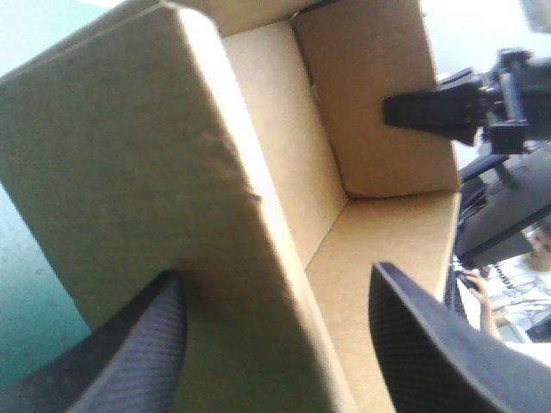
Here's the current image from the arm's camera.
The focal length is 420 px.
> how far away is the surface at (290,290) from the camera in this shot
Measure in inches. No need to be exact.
4 in from the camera.
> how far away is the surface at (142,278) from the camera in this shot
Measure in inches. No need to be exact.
5 in from the camera.
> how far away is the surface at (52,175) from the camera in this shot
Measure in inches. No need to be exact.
5 in from the camera.
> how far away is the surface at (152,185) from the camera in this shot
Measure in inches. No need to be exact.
4 in from the camera.
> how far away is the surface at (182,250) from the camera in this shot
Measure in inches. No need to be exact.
5 in from the camera.
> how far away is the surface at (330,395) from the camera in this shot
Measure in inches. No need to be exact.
5 in from the camera.
